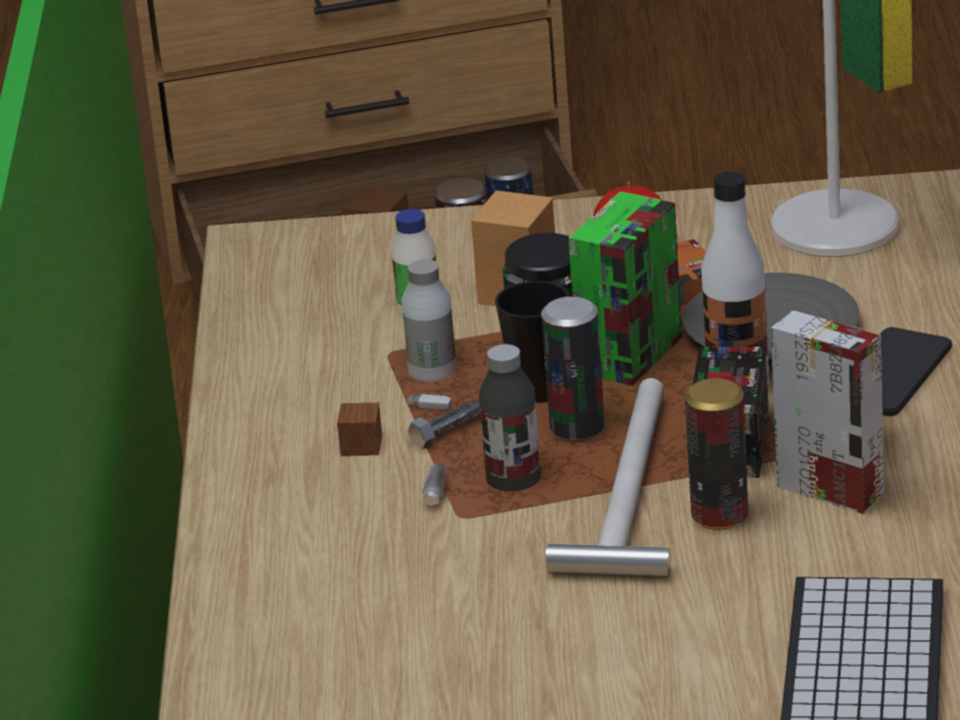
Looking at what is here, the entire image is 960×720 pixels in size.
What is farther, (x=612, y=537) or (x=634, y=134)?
(x=634, y=134)

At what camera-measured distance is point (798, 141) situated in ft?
17.34

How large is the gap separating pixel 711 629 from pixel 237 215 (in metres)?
2.10

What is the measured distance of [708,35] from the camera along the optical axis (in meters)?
5.63

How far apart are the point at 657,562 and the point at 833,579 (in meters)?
0.16

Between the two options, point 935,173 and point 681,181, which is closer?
point 935,173

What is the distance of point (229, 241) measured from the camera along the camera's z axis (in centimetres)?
379.4

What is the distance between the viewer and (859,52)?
348.4 centimetres

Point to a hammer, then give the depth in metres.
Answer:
(621,508), 3.226 metres

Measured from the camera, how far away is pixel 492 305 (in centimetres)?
362.7

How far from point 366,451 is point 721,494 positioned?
376 mm

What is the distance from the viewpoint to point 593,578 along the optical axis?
3.18m

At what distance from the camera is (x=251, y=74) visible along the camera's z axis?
16.078 feet

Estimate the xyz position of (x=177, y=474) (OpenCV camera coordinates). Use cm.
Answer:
(-33.5, 12.7, 391.7)

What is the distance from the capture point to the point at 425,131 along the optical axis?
500.5 cm

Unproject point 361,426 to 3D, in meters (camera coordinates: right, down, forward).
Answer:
(-0.113, 0.063, 3.373)

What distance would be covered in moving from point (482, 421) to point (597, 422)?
137 millimetres

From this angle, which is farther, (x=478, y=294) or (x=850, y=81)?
(x=850, y=81)

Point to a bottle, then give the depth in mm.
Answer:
(733, 273), 3349 mm
